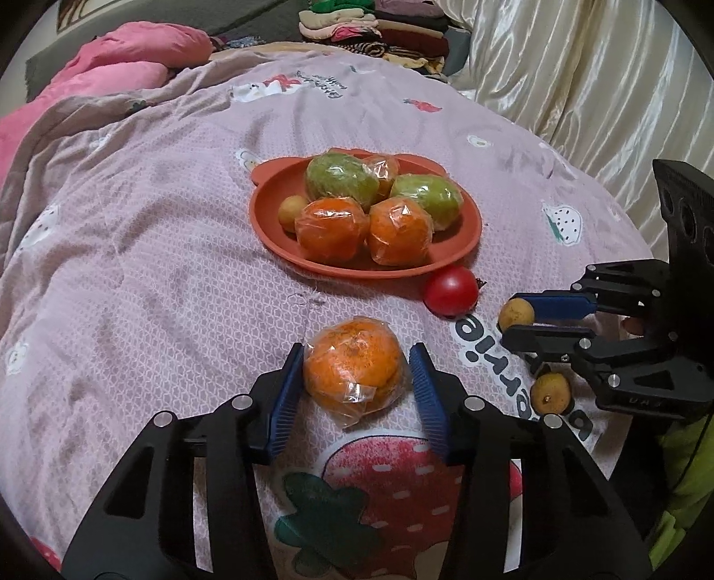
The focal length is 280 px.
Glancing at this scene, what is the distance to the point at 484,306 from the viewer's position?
6.13 inches

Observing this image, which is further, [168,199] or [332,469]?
[168,199]

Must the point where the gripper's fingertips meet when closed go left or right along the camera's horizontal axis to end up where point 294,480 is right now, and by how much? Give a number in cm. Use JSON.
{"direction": "left", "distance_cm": 2.4}

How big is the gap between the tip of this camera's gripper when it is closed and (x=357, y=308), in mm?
26

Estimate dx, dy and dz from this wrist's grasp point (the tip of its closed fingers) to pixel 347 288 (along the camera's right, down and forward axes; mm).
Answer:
(-5, -33, 17)

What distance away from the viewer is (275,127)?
0.776ft

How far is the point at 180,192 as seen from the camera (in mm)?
158

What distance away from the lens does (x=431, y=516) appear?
86mm

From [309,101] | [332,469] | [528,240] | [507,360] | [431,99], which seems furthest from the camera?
[431,99]

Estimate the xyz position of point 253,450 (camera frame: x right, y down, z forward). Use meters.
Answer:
(-0.028, 0.045, 0.061)

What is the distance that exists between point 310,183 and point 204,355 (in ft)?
0.396

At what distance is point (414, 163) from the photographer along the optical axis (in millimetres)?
213

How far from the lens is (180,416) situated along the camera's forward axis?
0.087m

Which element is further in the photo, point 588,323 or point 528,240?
point 528,240

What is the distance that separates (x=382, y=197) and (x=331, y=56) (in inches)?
31.56

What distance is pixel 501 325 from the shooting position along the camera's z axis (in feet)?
0.473

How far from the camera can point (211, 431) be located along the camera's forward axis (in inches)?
2.41

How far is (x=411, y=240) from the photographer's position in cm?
14.5

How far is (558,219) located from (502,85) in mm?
1382

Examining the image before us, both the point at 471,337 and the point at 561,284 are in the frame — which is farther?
the point at 561,284

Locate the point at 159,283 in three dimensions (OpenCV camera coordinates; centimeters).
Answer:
(-11.2, -0.2, 12.7)

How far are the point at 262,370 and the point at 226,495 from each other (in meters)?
0.072

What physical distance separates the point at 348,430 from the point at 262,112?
0.319m

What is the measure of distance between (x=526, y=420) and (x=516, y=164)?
1.058ft

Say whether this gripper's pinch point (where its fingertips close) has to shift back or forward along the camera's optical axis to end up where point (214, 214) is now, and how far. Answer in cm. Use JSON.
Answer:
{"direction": "forward", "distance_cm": 2.8}

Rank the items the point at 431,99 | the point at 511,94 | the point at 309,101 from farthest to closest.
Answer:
the point at 511,94, the point at 431,99, the point at 309,101

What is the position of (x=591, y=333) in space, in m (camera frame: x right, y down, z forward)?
(0.123, 0.025, 0.104)
